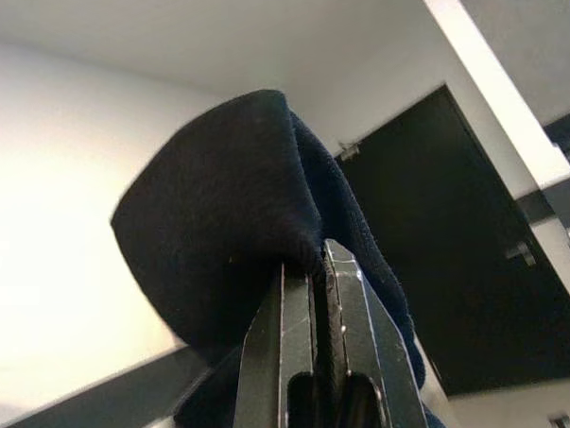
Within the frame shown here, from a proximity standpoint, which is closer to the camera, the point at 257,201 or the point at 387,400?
the point at 387,400

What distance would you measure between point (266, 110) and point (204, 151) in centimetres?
2.1

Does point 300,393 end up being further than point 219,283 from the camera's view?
No

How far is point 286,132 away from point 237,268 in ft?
0.126

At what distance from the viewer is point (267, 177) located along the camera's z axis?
9.9 centimetres

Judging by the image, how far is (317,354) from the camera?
0.223 ft

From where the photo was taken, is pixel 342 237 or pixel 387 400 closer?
pixel 387 400

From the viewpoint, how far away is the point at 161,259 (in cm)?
10.8

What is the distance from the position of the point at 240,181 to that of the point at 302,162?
0.023 m

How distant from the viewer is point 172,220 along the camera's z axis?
0.106 metres

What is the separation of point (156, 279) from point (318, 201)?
0.052 meters

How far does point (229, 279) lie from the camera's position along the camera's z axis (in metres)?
0.102

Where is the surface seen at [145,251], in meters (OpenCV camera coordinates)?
(-0.040, 0.011, 0.111)

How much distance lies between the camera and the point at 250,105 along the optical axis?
108 mm

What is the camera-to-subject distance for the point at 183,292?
4.18 inches

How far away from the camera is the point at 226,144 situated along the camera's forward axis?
10.5cm

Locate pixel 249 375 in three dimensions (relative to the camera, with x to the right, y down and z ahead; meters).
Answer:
(-0.006, 0.029, 0.068)

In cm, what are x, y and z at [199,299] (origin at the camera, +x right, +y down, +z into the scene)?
(-2.3, 2.3, 10.5)

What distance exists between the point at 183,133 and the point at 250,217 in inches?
1.34

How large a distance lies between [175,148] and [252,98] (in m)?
0.026

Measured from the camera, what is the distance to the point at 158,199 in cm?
10.8
